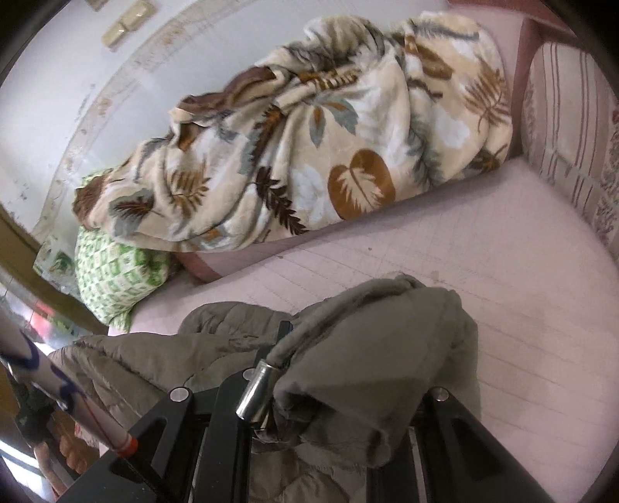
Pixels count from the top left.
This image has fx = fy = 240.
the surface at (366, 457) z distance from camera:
6.4 cm
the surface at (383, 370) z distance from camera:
7.2 cm
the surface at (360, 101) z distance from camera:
31.1 cm
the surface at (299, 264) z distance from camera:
44.2 cm
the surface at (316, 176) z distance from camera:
37.0 cm
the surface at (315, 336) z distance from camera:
9.2 cm
